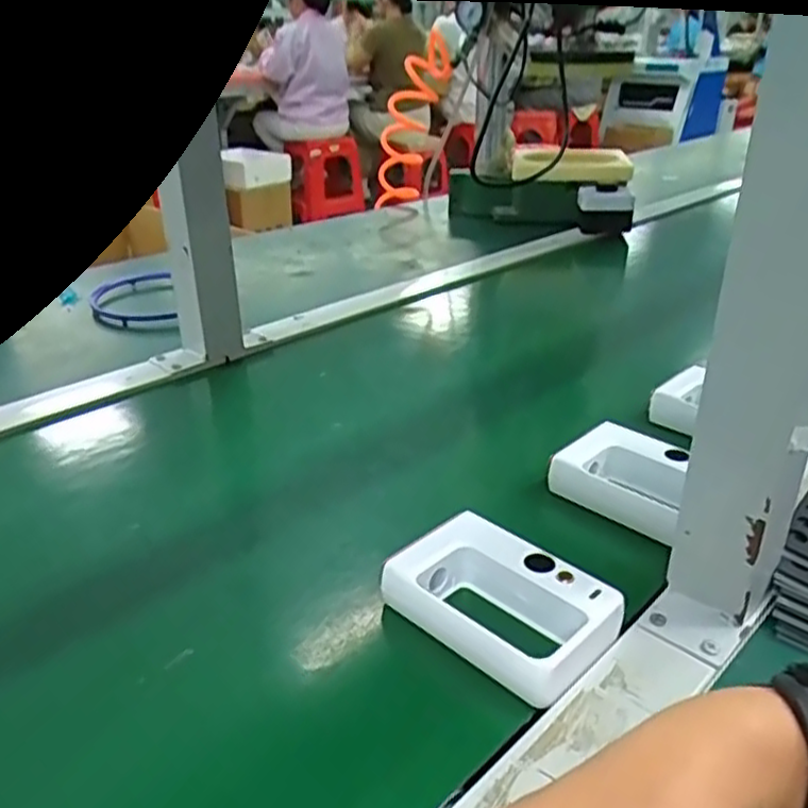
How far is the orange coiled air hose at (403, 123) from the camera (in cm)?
93.0
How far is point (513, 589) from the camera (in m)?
0.33
